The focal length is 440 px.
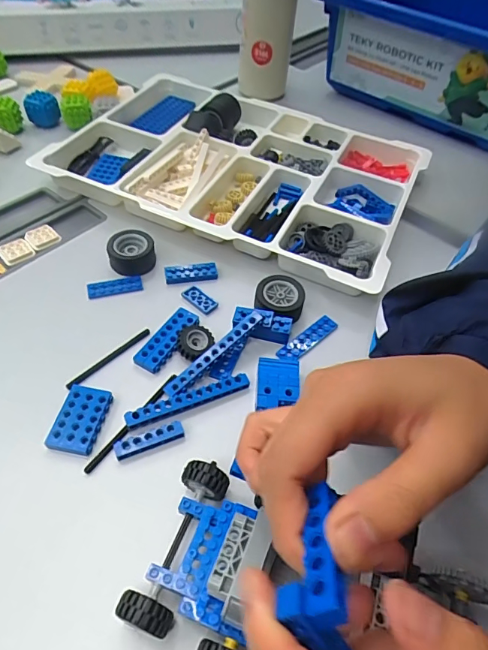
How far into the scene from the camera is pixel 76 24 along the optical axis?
0.685 m

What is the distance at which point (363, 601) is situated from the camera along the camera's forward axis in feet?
0.492

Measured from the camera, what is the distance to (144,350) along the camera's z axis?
13.95 inches

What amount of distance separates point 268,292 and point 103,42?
0.575 meters

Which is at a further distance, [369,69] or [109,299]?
[369,69]

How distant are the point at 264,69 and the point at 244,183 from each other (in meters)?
0.240

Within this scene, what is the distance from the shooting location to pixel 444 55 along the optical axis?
551 mm

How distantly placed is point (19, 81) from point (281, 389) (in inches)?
24.19

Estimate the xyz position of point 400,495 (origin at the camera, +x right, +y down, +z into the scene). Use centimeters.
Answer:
(5.2, 5.6, 14.6)

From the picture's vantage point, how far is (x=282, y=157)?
0.532m

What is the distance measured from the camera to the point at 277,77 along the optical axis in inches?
25.63

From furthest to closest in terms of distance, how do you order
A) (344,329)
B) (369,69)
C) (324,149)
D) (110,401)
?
1. (369,69)
2. (324,149)
3. (344,329)
4. (110,401)

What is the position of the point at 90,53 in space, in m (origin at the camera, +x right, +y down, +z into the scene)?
(-0.232, -0.410, 0.669)

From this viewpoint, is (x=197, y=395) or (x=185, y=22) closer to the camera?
(x=197, y=395)

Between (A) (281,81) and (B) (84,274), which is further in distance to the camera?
(A) (281,81)

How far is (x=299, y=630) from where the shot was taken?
4.86 inches

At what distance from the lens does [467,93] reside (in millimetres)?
554

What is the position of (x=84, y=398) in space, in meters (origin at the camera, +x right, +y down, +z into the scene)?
(-0.117, 0.054, 0.324)

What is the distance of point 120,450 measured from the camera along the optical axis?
0.994 feet

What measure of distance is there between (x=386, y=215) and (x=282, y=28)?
0.308 meters

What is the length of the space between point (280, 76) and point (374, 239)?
372 mm

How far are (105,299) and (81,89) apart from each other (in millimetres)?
349

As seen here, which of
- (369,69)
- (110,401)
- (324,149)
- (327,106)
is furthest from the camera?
(327,106)
